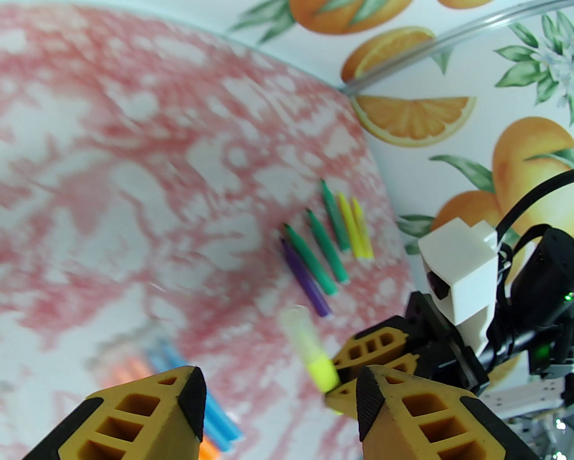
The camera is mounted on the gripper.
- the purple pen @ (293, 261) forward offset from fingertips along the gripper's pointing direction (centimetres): 24.8
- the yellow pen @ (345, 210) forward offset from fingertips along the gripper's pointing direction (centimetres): 39.2
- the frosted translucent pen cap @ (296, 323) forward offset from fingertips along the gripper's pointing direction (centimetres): 4.7
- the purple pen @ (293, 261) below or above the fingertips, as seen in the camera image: above
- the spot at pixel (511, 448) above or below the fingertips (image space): below
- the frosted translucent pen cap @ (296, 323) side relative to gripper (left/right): right
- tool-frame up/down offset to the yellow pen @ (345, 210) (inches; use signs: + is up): -4.4
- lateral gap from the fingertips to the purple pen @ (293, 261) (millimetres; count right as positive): 33
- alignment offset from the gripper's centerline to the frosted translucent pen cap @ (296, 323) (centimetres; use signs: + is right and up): [1.5, -2.3]
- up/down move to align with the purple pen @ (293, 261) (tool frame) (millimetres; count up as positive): -116
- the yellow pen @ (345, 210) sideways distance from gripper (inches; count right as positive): 5.2
